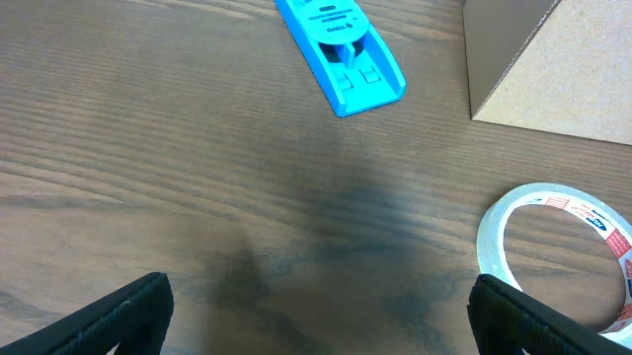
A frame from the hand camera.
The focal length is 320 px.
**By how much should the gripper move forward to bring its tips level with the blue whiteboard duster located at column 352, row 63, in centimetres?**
17.8

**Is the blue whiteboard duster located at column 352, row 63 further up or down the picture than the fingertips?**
up

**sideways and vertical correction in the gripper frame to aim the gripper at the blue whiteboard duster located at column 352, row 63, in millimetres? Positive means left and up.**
-25, 44

